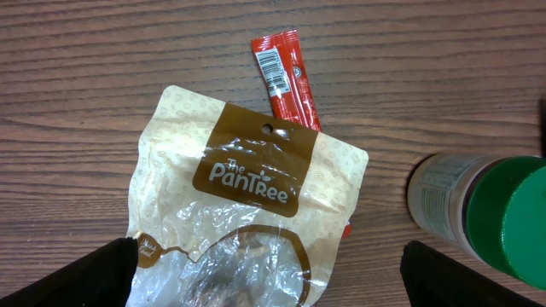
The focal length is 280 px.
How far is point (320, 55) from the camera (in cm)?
20.4
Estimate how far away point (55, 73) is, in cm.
19.0
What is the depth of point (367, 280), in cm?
21.5
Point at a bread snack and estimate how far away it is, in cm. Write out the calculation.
Position in the image: (247, 180)
Endpoints: (129, 189), (335, 253)
Apparent span = √((335 − 129)² + (253 − 189)²) = 216 px
Actual span ≈ 14.5 cm
Distance = focal length × actual span ÷ apparent span = 280 × 14.5 ÷ 216 = 18.8 cm
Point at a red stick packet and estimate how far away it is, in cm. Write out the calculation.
Position in the image: (275, 48)
Endpoints: (273, 34), (295, 122)
Apparent span = √((295 − 273)² + (122 − 34)²) = 91 px
Actual span ≈ 6.4 cm
Distance = focal length × actual span ÷ apparent span = 280 × 6.4 ÷ 91 = 19.7 cm
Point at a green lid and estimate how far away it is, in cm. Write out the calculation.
Position in the image: (507, 201)
Endpoints: (505, 159), (505, 272)
Apparent span = 272 − 159 = 113 px
Actual span ≈ 5.8 cm
Distance = focal length × actual span ÷ apparent span = 280 × 5.8 ÷ 113 = 14.4 cm
